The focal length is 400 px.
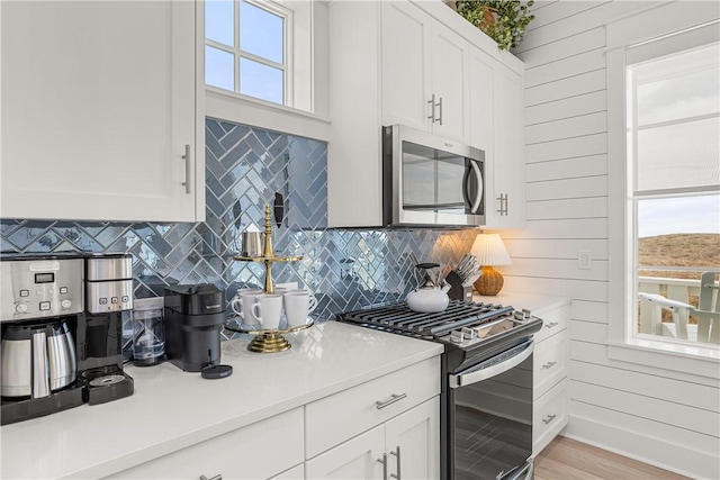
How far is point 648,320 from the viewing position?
2.58m

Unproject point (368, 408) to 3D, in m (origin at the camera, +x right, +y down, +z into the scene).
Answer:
(0.03, 0.51, 1.22)

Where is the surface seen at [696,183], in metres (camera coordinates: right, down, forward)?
(1.97, -0.33, 2.37)

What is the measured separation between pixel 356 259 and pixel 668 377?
6.47 ft

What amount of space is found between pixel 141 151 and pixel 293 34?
1.20 m

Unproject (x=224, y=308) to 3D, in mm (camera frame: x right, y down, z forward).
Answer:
(-421, 213, 1258)

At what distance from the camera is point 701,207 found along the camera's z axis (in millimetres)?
2375

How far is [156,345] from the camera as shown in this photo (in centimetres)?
129

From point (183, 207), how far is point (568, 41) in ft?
9.28

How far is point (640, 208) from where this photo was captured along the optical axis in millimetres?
2576

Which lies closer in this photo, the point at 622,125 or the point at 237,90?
the point at 237,90

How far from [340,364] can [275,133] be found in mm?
1023

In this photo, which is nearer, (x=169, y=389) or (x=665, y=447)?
(x=169, y=389)

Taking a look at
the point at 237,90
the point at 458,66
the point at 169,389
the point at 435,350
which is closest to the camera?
the point at 169,389

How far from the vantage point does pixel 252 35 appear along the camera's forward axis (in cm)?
179

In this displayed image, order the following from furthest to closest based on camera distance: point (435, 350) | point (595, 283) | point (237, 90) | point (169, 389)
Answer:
point (595, 283), point (237, 90), point (435, 350), point (169, 389)

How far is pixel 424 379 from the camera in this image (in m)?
1.43

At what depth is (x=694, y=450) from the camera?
226cm

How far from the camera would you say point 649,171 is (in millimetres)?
2549

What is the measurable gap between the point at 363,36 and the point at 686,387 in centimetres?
259

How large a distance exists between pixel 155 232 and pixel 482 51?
2136 mm

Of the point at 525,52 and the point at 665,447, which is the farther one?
the point at 525,52

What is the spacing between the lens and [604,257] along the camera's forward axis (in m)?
2.62
